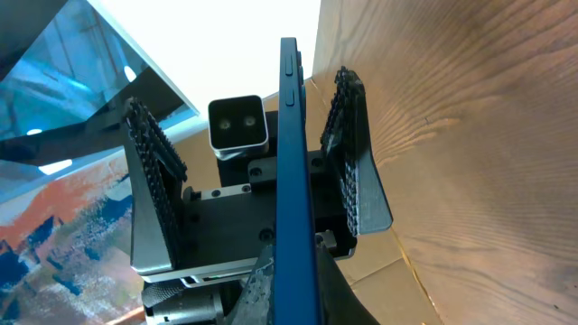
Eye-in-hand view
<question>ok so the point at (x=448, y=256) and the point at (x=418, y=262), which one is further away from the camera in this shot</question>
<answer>the point at (x=418, y=262)</answer>
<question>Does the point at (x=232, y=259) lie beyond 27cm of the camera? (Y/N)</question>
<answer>N</answer>
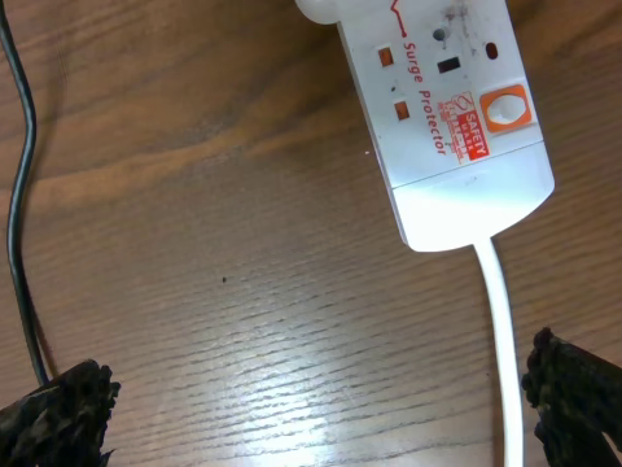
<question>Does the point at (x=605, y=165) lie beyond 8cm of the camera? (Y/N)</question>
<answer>Y</answer>
